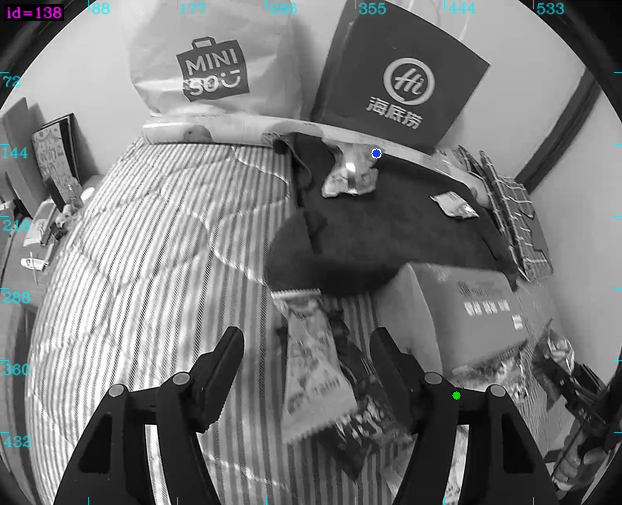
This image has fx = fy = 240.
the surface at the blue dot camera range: 25.6 centimeters
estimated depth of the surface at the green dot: 6.1 centimeters
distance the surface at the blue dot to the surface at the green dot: 27.0 centimeters
